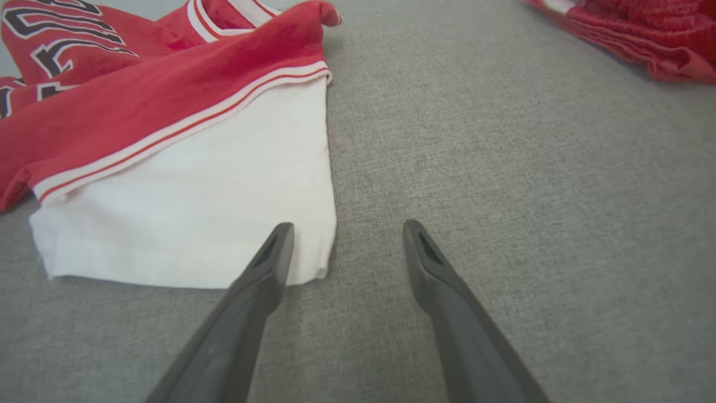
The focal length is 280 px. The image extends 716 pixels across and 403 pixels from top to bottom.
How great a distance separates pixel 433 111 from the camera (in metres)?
0.146

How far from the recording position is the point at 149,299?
4.28 inches

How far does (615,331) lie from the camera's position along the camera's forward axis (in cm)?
8.4

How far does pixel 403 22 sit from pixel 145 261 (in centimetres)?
24.0

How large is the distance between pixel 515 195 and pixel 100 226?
18.6 cm

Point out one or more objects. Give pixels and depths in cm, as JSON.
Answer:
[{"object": "white sleeve", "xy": [195, 213], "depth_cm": 12.7}]

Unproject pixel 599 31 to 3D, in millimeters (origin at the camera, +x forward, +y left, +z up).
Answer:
(163, -151, 120)

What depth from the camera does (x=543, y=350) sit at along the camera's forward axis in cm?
8.5

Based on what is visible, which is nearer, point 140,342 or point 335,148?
point 140,342

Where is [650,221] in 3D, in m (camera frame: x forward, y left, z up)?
(0.100, -0.111, 0.001)

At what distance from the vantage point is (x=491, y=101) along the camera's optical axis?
0.477 feet

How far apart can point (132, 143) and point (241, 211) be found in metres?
0.083

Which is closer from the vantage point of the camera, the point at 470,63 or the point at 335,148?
the point at 335,148

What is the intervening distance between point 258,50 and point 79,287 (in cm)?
15.4

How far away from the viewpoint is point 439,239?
10.6 cm

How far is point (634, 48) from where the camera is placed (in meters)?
0.146

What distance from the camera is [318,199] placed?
122 mm
